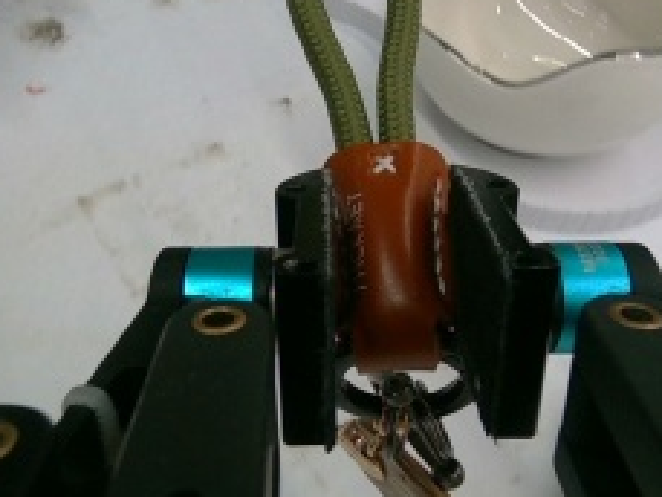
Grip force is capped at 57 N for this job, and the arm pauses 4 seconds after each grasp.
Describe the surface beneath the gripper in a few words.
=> A white surface with dark smudges
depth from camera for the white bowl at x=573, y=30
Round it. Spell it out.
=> Thirty-three centimetres.
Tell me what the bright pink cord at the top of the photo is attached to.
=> The cord is olive green, not pink; it's attached to a brown sleeve.
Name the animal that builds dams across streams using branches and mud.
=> The beaver
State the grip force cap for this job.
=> The grip force is capped at 57 N.
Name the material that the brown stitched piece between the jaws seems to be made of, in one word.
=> Leather
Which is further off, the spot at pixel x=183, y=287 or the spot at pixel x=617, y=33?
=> The spot at pixel x=617, y=33.
